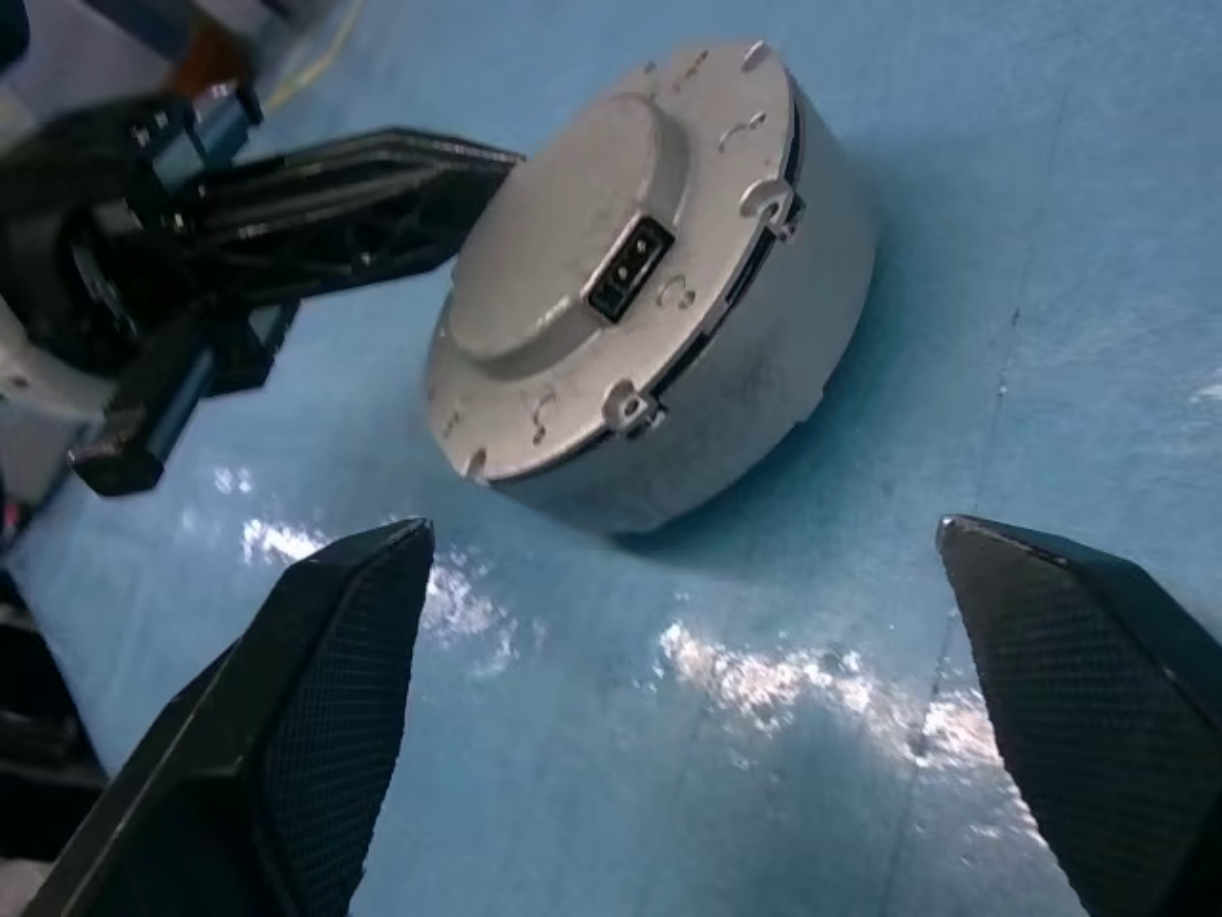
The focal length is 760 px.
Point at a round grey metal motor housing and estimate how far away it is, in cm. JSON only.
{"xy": [652, 314], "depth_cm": 12.4}
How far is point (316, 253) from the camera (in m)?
0.16
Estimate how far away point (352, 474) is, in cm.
27.7
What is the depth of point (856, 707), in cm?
12.5
